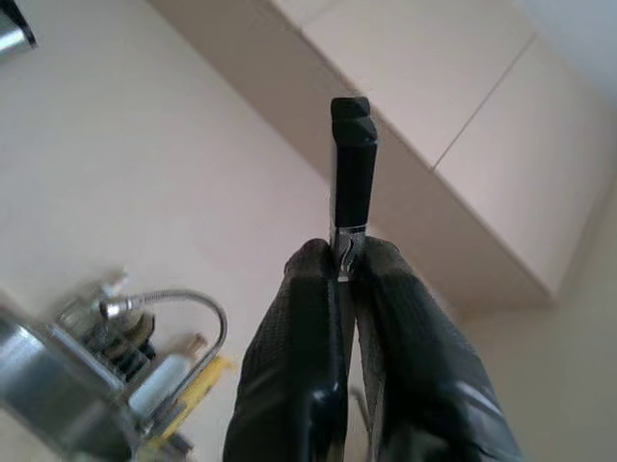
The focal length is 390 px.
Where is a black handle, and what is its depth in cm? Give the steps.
Pixel: (353, 163)
Opposite edges: (353, 97), (357, 231)
Span in the image = sqrt((357 - 353)^2 + (231 - 97)^2) = 134 px
Actual span ≈ 2.8 cm
Depth = focal length * actual span / span in the image = 390 * 2.8 / 134 = 8.1 cm
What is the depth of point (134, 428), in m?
0.693
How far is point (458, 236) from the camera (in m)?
0.920
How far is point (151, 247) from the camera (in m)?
0.897
